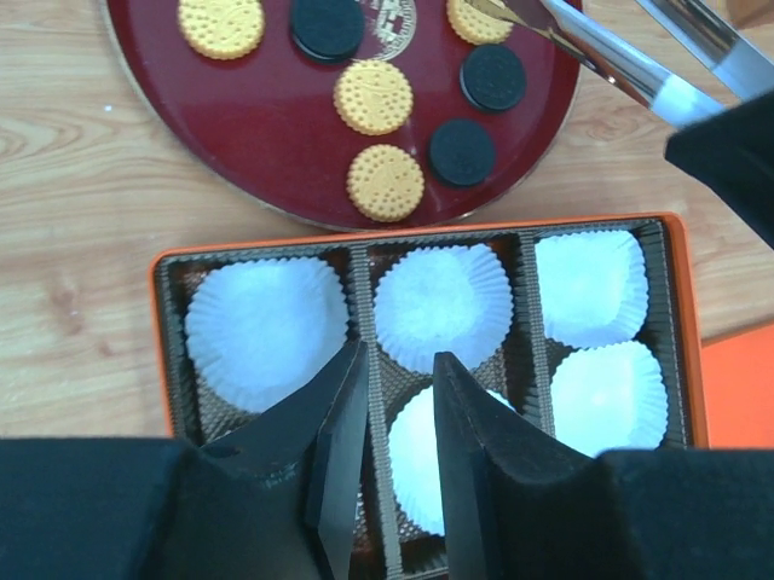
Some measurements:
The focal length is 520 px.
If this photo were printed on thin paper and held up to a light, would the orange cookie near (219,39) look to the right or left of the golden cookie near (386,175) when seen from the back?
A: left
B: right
B
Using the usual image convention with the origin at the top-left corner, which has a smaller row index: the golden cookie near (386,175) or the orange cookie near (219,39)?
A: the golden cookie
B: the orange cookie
B
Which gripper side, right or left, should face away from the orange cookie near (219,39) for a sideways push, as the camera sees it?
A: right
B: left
A
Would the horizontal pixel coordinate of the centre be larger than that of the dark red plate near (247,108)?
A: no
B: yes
B
